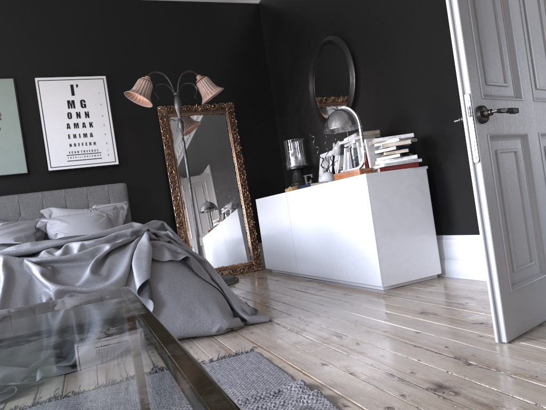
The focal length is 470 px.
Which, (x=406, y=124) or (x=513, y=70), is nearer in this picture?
(x=513, y=70)

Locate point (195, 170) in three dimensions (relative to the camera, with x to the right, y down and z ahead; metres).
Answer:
(-0.96, -0.54, 5.87)

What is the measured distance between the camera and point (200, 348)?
8.83 feet

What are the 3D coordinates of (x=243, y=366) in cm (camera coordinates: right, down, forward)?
(-14, 72, 223)

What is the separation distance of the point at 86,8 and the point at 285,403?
17.9ft

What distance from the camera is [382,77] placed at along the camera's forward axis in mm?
4171

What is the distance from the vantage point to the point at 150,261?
298 cm

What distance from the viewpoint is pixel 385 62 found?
4.11 m

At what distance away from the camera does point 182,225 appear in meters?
5.69

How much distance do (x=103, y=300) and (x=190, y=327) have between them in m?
1.88

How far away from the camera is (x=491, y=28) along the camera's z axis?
7.24ft

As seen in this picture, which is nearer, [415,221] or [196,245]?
[415,221]

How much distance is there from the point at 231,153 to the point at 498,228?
172 inches

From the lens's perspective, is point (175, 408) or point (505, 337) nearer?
point (175, 408)

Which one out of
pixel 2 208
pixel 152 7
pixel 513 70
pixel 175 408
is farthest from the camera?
pixel 152 7

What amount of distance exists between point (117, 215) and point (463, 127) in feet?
11.7

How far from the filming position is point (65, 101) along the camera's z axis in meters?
5.40

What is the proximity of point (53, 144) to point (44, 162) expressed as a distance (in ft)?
0.73

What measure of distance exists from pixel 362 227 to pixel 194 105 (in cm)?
326

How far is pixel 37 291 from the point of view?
2.79m

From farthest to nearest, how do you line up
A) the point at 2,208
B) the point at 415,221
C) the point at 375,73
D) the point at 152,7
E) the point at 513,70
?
the point at 152,7 > the point at 2,208 > the point at 375,73 > the point at 415,221 > the point at 513,70

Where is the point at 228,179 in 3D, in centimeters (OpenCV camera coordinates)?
(-57, -45, 601)

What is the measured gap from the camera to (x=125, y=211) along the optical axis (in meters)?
5.20
